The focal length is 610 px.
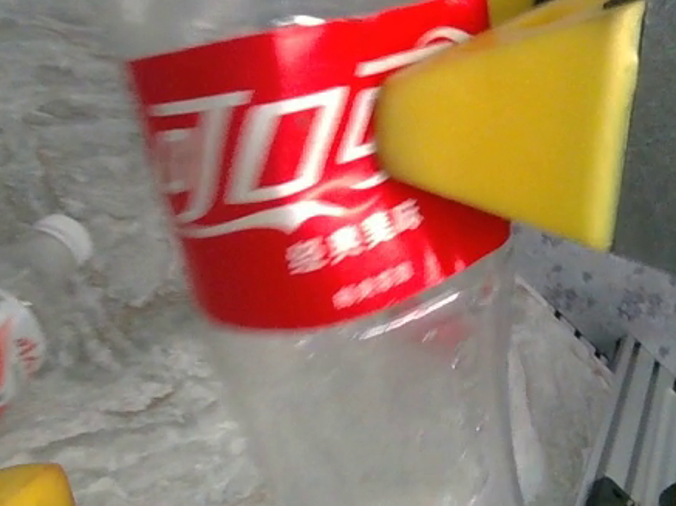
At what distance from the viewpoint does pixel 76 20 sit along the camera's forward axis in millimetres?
512

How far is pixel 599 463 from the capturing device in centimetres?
50.4

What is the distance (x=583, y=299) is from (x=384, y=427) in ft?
1.175

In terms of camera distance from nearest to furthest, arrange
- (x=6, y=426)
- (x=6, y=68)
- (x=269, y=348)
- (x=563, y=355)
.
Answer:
(x=6, y=426) < (x=269, y=348) < (x=6, y=68) < (x=563, y=355)

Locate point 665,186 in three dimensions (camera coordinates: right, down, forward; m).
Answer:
(0.050, -0.010, 0.091)

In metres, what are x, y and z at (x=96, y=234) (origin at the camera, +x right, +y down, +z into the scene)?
(-0.155, -0.012, 0.398)

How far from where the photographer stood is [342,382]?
1.383ft

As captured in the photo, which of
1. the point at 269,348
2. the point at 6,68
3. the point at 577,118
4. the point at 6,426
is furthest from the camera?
the point at 6,68

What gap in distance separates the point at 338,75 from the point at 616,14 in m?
0.039

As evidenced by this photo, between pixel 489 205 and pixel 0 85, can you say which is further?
pixel 0 85

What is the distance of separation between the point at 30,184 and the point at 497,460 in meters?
0.378

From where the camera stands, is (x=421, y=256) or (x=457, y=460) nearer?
(x=421, y=256)

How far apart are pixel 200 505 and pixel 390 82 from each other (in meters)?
0.296

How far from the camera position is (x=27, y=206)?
385mm

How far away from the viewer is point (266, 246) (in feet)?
0.317

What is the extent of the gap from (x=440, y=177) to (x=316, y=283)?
1.01 inches

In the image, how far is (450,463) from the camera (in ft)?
1.397

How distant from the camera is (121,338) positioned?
0.363 m

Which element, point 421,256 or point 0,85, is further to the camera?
point 0,85

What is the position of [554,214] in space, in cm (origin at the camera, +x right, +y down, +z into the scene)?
(3.3, -0.6, 9.0)

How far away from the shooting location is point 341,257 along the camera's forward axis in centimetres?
9.7

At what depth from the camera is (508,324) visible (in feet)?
1.801

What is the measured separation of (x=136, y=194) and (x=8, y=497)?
37.4cm
